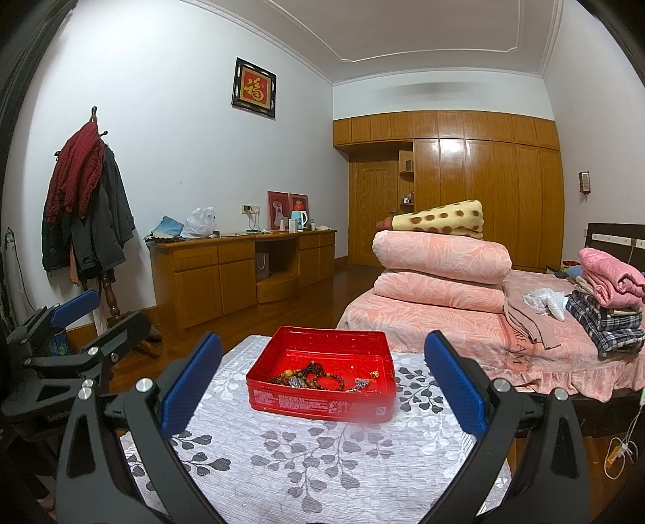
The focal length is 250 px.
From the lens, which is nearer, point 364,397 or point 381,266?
point 364,397

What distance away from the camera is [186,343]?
1.46 metres

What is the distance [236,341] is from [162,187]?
4.447 ft

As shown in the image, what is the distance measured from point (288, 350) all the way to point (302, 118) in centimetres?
328.0

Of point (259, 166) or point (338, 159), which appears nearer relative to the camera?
point (259, 166)

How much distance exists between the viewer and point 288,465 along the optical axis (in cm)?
25.3

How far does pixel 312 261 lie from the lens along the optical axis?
2769 mm

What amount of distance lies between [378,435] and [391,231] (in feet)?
3.08

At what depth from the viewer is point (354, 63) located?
283.3cm

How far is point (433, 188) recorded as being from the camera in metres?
3.04

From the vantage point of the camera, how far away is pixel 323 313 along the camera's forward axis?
6.837ft

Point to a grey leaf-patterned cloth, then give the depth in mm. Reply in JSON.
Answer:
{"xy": [306, 459], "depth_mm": 267}

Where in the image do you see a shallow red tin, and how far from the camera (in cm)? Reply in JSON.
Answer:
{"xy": [322, 401], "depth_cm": 34.3}

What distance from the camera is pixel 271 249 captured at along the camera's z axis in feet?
8.16

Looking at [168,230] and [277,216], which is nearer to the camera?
[168,230]

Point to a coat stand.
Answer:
(108, 294)

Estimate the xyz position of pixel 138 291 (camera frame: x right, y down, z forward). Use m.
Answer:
(-1.460, 0.207, 1.557)

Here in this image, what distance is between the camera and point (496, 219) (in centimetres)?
265.1

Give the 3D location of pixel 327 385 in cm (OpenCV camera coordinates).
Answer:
(0.8, 23.8, 44.9)

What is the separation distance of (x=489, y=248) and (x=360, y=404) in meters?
0.90
